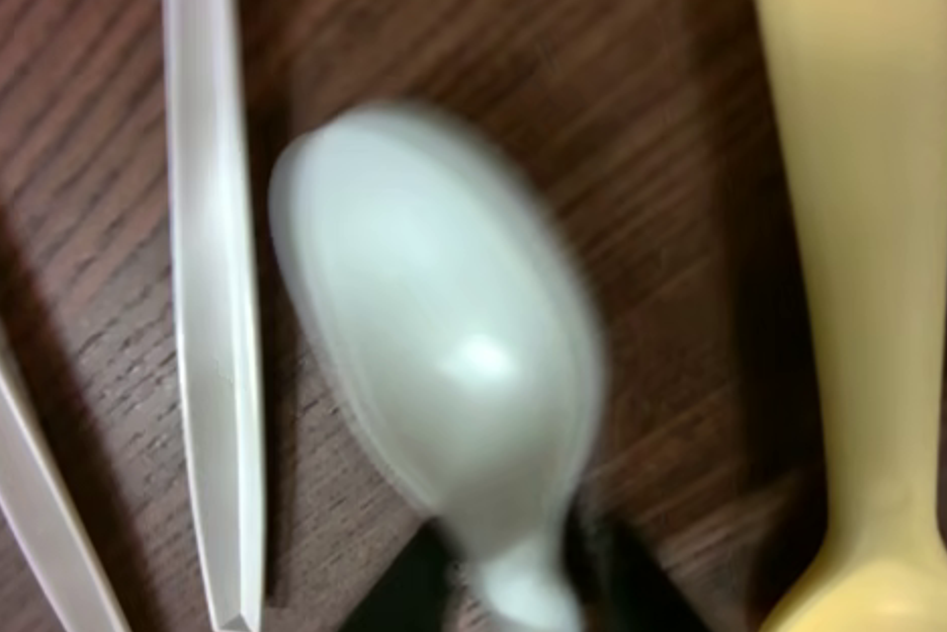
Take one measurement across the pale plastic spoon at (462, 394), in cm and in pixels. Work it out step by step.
True span ≈ 3.7 cm
Opposite edges: (364, 444), (596, 328)
Span in pixels = √((596 − 364)² + (444 − 328)²) = 259 px
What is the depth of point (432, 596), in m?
0.07
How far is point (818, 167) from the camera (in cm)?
7.3
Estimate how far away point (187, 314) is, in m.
0.09
